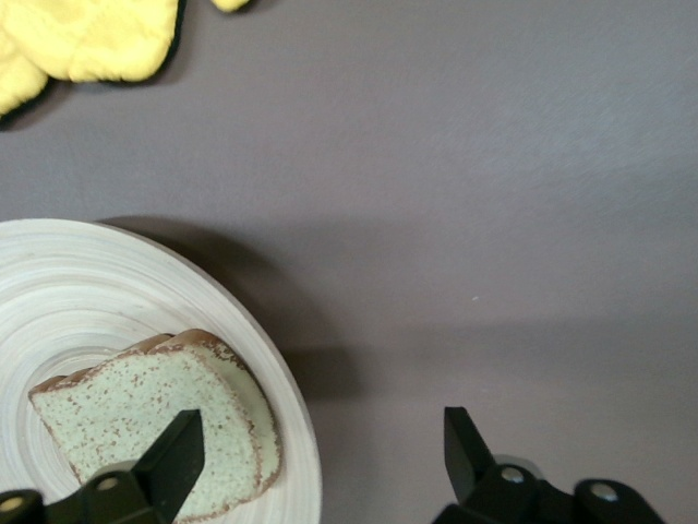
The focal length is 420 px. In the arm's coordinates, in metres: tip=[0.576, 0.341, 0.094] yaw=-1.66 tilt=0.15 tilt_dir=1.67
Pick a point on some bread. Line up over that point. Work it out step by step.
Bread: pixel (105, 412)
Going straight down, the gripper lands at: (355, 340)
Offset right in the picture ~ -0.139 m
Offset up in the picture ~ -0.035 m
Picture right, in the arm's axes = (cos(yaw), sin(yaw)) = (cos(-1.66), sin(-1.66)) = (-0.089, -0.996)
Picture up, in the arm's axes = (-sin(yaw), cos(yaw)) = (0.996, -0.089)
Move = offset right * picture right + offset up * picture up = -0.139 * (-0.089, -0.996) + (-0.035) * (0.996, -0.089) = (-0.022, 0.142) m
Target = tip + move = (0.576, 0.341) + (-0.022, 0.142) = (0.554, 0.483) m
Distance to move = sqrt((-0.022)**2 + 0.142**2) = 0.144 m
Lined up to begin with (within 0.02 m)? 0.144 >= 0.02, so no
